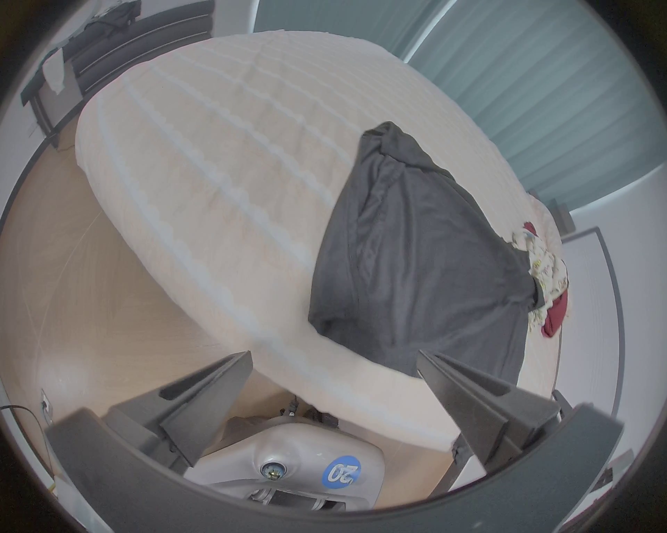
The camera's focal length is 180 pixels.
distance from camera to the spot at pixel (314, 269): 171 millimeters
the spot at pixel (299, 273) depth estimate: 165 millimeters
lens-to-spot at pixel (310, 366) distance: 150 millimeters
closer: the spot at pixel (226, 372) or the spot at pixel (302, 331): the spot at pixel (226, 372)
